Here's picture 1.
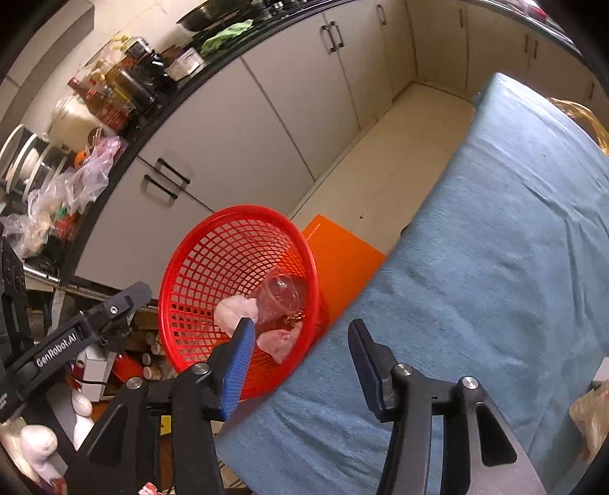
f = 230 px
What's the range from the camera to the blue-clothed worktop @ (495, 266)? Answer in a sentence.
From the viewpoint of this photo, the blue-clothed worktop @ (495, 266) is 146 millimetres away.
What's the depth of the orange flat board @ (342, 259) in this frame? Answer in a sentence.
The z-distance from the camera to the orange flat board @ (342, 259) is 384 millimetres.
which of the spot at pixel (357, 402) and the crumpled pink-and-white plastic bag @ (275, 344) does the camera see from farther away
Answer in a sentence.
Out of the spot at pixel (357, 402) and the crumpled pink-and-white plastic bag @ (275, 344), the one further from the camera is the crumpled pink-and-white plastic bag @ (275, 344).
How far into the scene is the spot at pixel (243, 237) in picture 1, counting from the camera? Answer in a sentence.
Looking through the camera, the spot at pixel (243, 237) in picture 1 is about 295 millimetres away.
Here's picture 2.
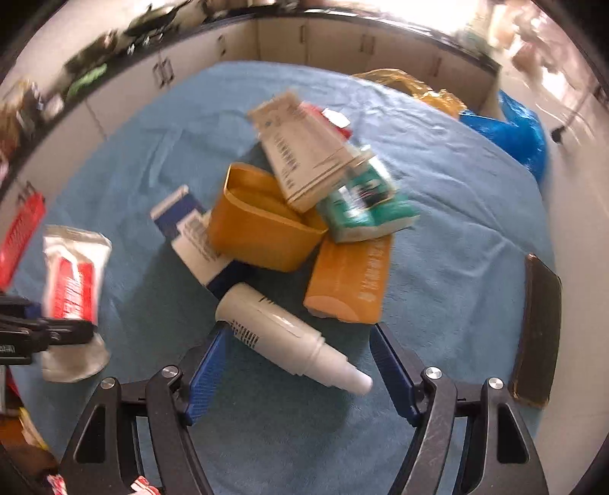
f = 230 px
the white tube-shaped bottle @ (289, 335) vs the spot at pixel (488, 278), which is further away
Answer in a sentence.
Of the pair the white tube-shaped bottle @ (289, 335) and the spot at pixel (488, 278), the one farther out is the spot at pixel (488, 278).
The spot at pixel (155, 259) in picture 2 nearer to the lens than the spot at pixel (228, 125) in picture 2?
Yes.
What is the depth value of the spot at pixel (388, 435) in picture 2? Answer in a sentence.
The distance from the camera to the spot at pixel (388, 435) in picture 2 comes out to 118 millimetres.
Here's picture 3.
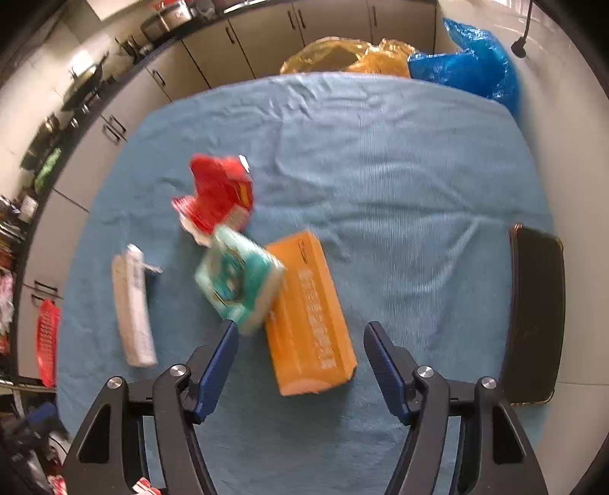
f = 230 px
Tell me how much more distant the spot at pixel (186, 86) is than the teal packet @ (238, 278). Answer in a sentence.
From the camera, the spot at pixel (186, 86) is more distant than the teal packet @ (238, 278) by 860 millimetres.
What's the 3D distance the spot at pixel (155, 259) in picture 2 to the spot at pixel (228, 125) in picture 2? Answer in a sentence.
distance from the spot at pixel (155, 259) in picture 2 to the spot at pixel (228, 125) in picture 2 is roughly 185 millimetres
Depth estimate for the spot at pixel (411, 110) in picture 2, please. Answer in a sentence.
Measured from the camera, the spot at pixel (411, 110) in picture 2 is 273 millimetres away.
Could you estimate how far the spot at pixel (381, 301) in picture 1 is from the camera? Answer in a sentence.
Looking through the camera, the spot at pixel (381, 301) in picture 1 is about 173 millimetres away.
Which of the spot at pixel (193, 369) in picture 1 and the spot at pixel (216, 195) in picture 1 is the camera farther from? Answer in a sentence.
Of the spot at pixel (193, 369) in picture 1 and the spot at pixel (216, 195) in picture 1, the more remote from the camera is the spot at pixel (216, 195) in picture 1.
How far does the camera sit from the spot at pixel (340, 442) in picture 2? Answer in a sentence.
The z-distance from the camera to the spot at pixel (340, 442) in picture 2 is 117 millimetres.
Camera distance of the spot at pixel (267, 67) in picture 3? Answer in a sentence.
From where the picture was taken, the spot at pixel (267, 67) in picture 3 is about 1041 millimetres away.
